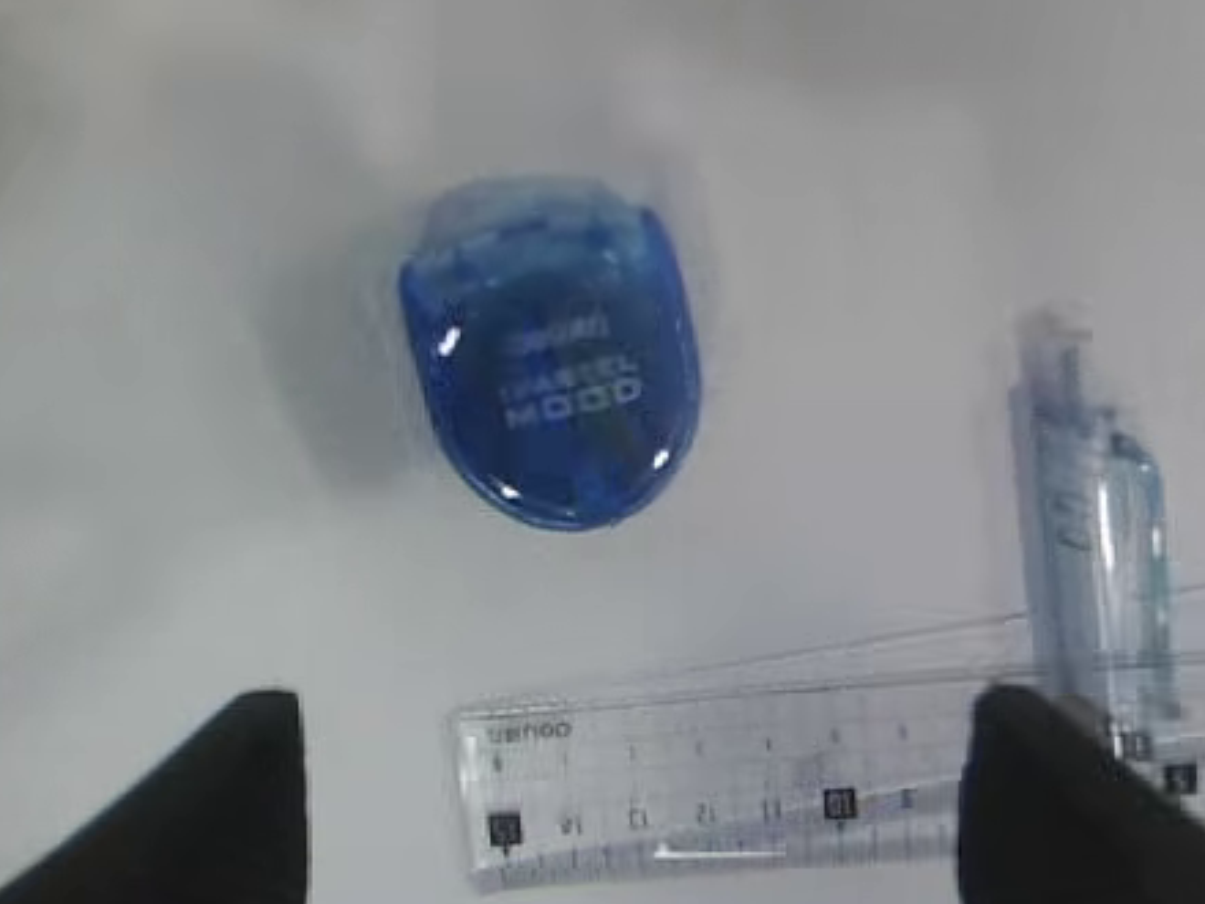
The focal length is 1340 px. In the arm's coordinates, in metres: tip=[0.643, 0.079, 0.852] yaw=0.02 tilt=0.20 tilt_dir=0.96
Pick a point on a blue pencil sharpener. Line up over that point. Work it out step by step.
Blue pencil sharpener: at (546, 310)
Where the gripper would land: (571, 544)
Gap right in the picture ~ -0.004 m
Gap up in the picture ~ 0.036 m
Picture right, in the arm's axes = (cos(yaw), sin(yaw)) = (cos(0.02), sin(0.02)) = (1.000, 0.020)
Picture up, in the arm's axes = (-sin(yaw), cos(yaw)) = (-0.020, 1.000)
Move = gap right * picture right + gap up * picture up = -0.004 * (1.000, 0.020) + 0.036 * (-0.020, 1.000) = (-0.005, 0.036) m
New position = tip + move = (0.643, 0.079) + (-0.005, 0.036) = (0.638, 0.115) m
Distance to move = sqrt((-0.005)**2 + 0.036**2) = 0.036 m
Lined up already (within 0.02 m)? 0.036 >= 0.02, so no
